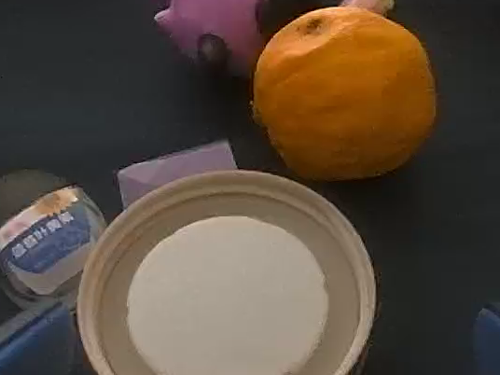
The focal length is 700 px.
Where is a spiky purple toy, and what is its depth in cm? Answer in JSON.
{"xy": [222, 6], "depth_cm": 22.7}
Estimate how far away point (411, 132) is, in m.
0.20
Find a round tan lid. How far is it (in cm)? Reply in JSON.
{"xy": [227, 305], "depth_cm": 17.6}
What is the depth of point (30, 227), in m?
0.20
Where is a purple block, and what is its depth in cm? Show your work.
Pixel: (175, 174)
Edge pixels: (120, 190), (231, 148)
Size in pixels = √((231 - 120)² + (190 - 148)²) = 119 px
True size ≈ 3.7 cm
Depth = focal length × true size / size in pixels = 700 × 3.7 / 119 = 21.8 cm
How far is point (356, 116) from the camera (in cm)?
18.9
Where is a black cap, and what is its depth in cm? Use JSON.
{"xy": [20, 191], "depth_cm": 21.2}
